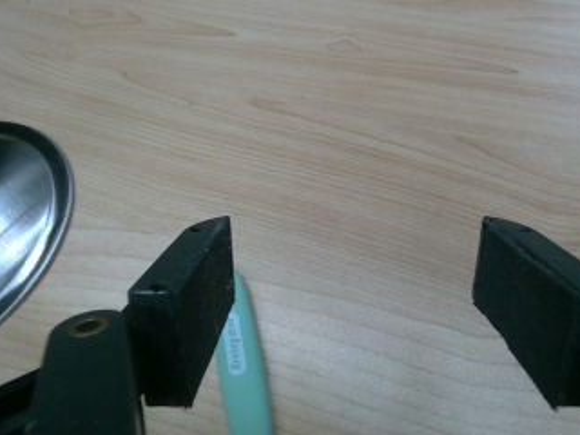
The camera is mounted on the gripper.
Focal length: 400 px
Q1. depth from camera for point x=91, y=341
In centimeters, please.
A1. 6.3

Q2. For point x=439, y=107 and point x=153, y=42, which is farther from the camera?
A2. point x=153, y=42

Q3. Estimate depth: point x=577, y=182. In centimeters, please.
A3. 17.5

